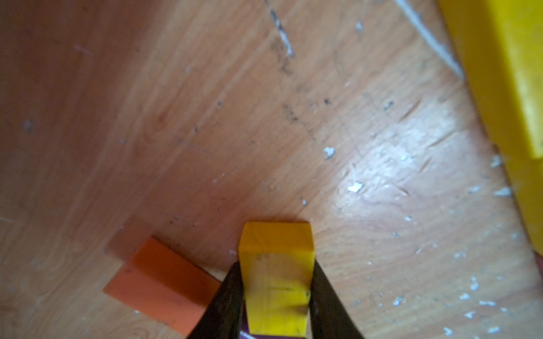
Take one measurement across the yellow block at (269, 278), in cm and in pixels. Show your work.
Actual size ≈ 2.8 cm
Edge pixels: (242, 278), (311, 280)
Apparent size = √((311 − 242)² + (280 − 278)²) = 69 px
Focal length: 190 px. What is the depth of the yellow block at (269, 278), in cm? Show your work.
Depth = focal length × actual size / apparent size = 190 × 2.8 / 69 = 7.7 cm
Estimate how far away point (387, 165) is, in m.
0.07
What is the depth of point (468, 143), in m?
0.06
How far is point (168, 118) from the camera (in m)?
0.07
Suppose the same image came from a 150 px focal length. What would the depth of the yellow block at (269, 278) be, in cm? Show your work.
Depth = focal length × actual size / apparent size = 150 × 2.8 / 69 = 6.1 cm
